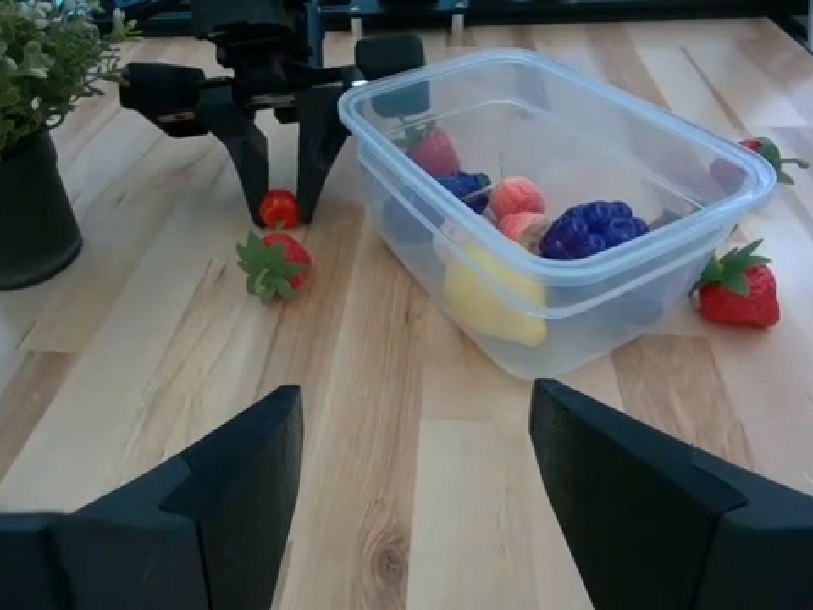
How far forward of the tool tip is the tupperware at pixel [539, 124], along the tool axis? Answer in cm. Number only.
22.9
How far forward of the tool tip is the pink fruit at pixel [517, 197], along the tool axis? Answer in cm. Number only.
21.4
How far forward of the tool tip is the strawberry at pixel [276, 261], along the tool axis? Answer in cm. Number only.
17.9
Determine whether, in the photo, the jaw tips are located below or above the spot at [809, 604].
above
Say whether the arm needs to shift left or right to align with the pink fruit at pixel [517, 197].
right
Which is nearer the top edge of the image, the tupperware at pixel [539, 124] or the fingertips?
the tupperware at pixel [539, 124]
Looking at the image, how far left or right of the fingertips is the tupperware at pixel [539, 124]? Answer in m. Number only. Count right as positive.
0.089
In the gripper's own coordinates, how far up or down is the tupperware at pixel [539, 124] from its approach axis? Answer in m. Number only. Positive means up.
0.049
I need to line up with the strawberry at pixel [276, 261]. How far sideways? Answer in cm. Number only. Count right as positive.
-5.5
